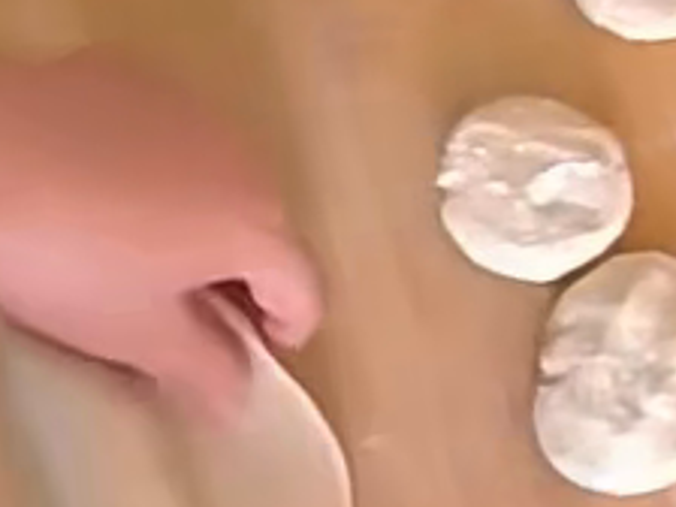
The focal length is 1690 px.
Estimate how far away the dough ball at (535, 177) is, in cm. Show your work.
Endpoints: (436, 188), (633, 188)
Actual size ~ 6.1 cm
Apparent size = 633 - 436 = 197 px
Depth = focal length * actual size / apparent size = 1690 * 6.1 / 197 = 52.3 cm
